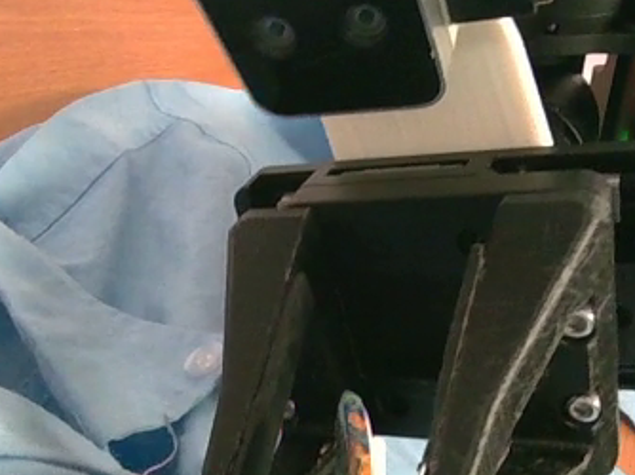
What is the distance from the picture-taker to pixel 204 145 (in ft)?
1.171

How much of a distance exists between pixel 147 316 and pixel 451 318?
128 mm

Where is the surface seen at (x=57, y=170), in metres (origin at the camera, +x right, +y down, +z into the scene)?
(-0.098, -0.025, 0.287)

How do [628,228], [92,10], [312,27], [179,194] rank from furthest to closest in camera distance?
1. [92,10]
2. [179,194]
3. [628,228]
4. [312,27]

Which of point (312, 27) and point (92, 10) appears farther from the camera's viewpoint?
point (92, 10)

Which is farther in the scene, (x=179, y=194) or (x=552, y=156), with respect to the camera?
(x=179, y=194)

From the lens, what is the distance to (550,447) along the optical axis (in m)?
0.151

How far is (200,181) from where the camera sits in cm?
33.2

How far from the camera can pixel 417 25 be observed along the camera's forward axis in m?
0.132

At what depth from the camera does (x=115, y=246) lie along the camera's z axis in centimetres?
28.0

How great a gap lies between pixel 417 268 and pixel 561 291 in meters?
0.042

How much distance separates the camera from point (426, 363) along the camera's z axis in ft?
0.580

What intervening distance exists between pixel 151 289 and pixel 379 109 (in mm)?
148

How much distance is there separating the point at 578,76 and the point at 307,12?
0.121 metres

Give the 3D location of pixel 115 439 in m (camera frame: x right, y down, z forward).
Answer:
(-0.056, 0.056, 0.204)

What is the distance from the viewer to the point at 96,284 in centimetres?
25.8

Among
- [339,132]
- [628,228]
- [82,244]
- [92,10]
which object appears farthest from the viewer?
[92,10]

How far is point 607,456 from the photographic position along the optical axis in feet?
0.493

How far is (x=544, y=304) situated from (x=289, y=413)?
0.069m

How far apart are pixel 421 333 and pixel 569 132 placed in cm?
8.2

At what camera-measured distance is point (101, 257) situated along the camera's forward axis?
0.888 ft

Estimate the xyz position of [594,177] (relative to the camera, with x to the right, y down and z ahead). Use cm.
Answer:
(5.4, -1.2, 14.4)

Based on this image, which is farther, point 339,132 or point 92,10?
point 92,10
